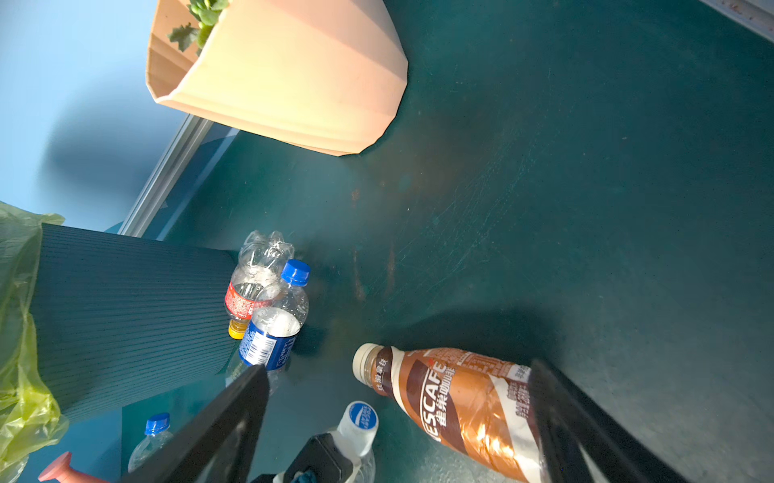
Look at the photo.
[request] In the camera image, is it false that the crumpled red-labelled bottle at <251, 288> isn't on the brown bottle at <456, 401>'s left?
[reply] yes
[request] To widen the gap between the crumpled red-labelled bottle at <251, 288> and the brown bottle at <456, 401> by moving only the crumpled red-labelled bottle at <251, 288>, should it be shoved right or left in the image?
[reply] left
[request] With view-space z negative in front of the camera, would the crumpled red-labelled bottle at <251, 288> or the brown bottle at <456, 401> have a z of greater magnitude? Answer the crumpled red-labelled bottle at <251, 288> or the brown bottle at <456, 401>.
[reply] the crumpled red-labelled bottle
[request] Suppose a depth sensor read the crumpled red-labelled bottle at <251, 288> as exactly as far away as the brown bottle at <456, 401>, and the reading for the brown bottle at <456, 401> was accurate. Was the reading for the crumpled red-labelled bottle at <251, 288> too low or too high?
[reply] too low
